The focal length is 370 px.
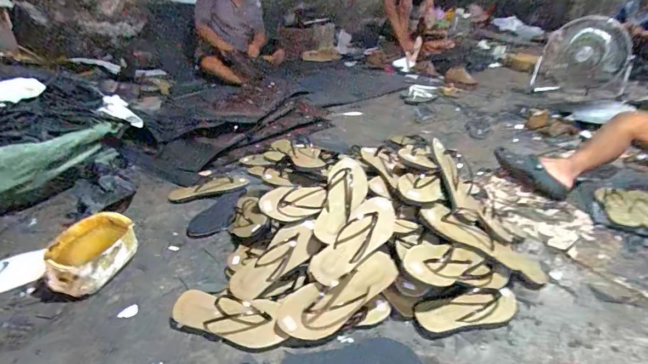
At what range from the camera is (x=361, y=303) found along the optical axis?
74.3cm

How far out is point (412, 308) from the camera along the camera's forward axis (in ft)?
2.503

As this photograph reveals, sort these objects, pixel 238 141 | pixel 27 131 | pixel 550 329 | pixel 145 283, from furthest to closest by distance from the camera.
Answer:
pixel 238 141, pixel 27 131, pixel 145 283, pixel 550 329

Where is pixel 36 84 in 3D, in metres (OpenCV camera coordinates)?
(-0.916, -0.310, 1.194)

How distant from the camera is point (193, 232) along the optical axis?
3.414 feet

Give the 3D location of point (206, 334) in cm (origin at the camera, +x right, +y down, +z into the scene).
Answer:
(-22.5, 29.2, 71.8)

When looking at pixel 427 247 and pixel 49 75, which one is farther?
pixel 49 75

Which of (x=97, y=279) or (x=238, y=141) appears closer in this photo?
(x=97, y=279)

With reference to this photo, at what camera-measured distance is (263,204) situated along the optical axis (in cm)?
86.9

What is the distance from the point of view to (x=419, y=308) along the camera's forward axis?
2.498 ft

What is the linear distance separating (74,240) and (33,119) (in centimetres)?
46.3

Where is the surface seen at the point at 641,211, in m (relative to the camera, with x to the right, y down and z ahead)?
(0.871, 0.082, 1.029)

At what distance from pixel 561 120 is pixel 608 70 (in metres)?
0.801

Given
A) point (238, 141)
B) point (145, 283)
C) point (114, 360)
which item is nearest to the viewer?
point (114, 360)

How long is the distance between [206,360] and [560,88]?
7.953 ft

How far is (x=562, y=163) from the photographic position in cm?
114.2

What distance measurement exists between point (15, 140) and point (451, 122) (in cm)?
178.9

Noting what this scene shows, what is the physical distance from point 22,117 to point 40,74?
0.774ft

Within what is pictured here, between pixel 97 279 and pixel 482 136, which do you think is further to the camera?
pixel 482 136

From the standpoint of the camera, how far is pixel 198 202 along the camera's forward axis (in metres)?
1.150

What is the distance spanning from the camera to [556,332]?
0.737m

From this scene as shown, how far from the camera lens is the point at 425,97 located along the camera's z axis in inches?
88.35

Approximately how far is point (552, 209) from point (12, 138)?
1540 mm
